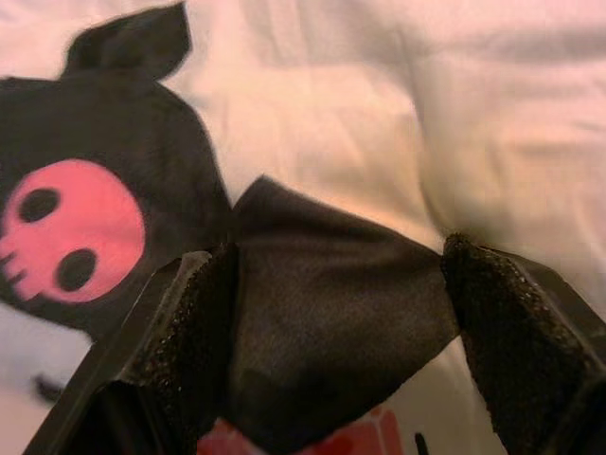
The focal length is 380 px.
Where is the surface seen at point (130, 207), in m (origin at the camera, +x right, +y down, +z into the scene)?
(-0.047, -0.005, 0.106)

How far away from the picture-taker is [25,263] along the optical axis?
10.2cm

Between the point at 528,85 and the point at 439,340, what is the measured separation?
6.3 cm

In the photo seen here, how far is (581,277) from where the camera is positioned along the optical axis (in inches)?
3.25

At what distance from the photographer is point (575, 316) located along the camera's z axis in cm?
6.4

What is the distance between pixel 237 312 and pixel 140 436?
42mm

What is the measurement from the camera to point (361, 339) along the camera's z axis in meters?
0.09

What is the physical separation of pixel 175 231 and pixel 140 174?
1.9 cm

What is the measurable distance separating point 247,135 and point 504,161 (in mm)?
68

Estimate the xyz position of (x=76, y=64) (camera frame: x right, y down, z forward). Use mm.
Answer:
(-81, -57, 136)

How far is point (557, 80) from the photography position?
0.287 feet

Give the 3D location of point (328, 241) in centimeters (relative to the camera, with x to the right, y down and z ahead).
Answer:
(0.7, 0.5, 10.1)

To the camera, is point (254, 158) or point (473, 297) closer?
point (473, 297)

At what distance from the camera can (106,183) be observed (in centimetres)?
10.6

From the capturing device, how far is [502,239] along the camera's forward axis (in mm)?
93

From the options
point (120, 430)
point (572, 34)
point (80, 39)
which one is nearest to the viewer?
point (120, 430)

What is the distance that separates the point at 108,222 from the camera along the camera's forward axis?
104 millimetres

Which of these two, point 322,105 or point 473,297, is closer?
point 473,297

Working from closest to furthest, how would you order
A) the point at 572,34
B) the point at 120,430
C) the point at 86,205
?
the point at 120,430, the point at 572,34, the point at 86,205

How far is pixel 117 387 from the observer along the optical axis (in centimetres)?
5.7

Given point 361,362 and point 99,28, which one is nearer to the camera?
point 361,362

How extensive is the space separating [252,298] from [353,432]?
0.04 meters
